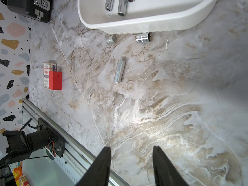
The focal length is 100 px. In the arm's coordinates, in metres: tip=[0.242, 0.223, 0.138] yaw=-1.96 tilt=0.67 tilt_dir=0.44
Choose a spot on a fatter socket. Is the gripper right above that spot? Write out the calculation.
Fatter socket: pixel (142, 38)
Where the gripper would land: (165, 118)
Gap right in the image ≈ -0.041 m
Gap up in the image ≈ 0.147 m
Image right, in the arm's axes = (cos(yaw), sin(yaw)) = (cos(-1.96), sin(-1.96)) = (-0.379, -0.925)
Image up, in the arm's axes = (-sin(yaw), cos(yaw)) = (0.925, -0.379)
Move = gap right × image right + gap up × image up = -0.041 × (-0.379, -0.925) + 0.147 × (0.925, -0.379) = (0.152, -0.018) m
Goal = tip + move = (0.242, 0.223) + (0.152, -0.018) = (0.394, 0.205) m
Length of the move = √(0.152² + (-0.018)²) = 0.153 m
Lined up (within 0.02 m)? 0.153 ≥ 0.02, so no
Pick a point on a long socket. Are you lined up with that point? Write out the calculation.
Long socket: pixel (119, 71)
Where the gripper would land: (165, 118)
Gap right in the image ≈ -0.098 m
Gap up in the image ≈ 0.091 m
Image right, in the arm's axes = (cos(yaw), sin(yaw)) = (cos(-1.96), sin(-1.96)) = (-0.379, -0.925)
Image up, in the arm's axes = (-sin(yaw), cos(yaw)) = (0.925, -0.379)
Move = gap right × image right + gap up × image up = -0.098 × (-0.379, -0.925) + 0.091 × (0.925, -0.379) = (0.121, 0.056) m
Goal = tip + move = (0.242, 0.223) + (0.121, 0.056) = (0.363, 0.279) m
Length of the move = √(0.121² + 0.056²) = 0.133 m
Lined up (within 0.02 m)? 0.133 ≥ 0.02, so no
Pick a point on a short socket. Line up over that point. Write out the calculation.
Short socket: pixel (110, 39)
Where the gripper would land: (165, 118)
Gap right in the image ≈ -0.121 m
Gap up in the image ≈ 0.160 m
Image right, in the arm's axes = (cos(yaw), sin(yaw)) = (cos(-1.96), sin(-1.96)) = (-0.379, -0.925)
Image up, in the arm's axes = (-sin(yaw), cos(yaw)) = (0.925, -0.379)
Move = gap right × image right + gap up × image up = -0.121 × (-0.379, -0.925) + 0.160 × (0.925, -0.379) = (0.194, 0.051) m
Goal = tip + move = (0.242, 0.223) + (0.194, 0.051) = (0.436, 0.274) m
Length of the move = √(0.194² + 0.051²) = 0.201 m
Lined up before the move (within 0.02 m)? 0.201 ≥ 0.02, so no
